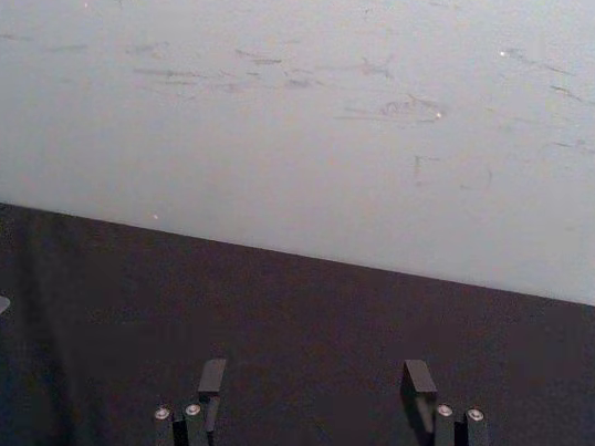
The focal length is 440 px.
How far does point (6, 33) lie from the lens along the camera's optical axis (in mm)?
403

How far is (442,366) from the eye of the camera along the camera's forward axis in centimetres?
31.1

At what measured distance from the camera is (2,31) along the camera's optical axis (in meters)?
0.403

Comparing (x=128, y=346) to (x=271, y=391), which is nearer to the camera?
(x=271, y=391)

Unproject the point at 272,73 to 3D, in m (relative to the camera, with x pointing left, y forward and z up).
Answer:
(0.021, 0.374, 0.127)

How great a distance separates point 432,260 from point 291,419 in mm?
224

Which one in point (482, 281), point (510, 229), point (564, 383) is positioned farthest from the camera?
point (482, 281)

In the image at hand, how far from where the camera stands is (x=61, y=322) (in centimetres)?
32.5

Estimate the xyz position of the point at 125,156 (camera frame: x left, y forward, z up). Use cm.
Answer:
(17.2, 43.6, 6.6)

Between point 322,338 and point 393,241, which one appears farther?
point 393,241

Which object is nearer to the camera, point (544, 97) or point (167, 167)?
point (544, 97)

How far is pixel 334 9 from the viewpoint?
0.343m

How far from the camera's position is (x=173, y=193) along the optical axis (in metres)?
0.445

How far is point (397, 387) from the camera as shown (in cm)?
29.5

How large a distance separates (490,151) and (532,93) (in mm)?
53

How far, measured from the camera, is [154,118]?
1.356 ft

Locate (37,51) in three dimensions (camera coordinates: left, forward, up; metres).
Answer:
(0.242, 0.405, 0.160)

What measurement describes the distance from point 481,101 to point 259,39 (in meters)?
0.188

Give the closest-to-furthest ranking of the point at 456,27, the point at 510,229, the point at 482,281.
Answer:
the point at 456,27 < the point at 510,229 < the point at 482,281

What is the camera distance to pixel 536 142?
35.7 centimetres

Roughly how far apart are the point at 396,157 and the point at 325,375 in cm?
19.6

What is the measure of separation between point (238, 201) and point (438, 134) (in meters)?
0.197

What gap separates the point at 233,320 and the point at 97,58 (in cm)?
26.8
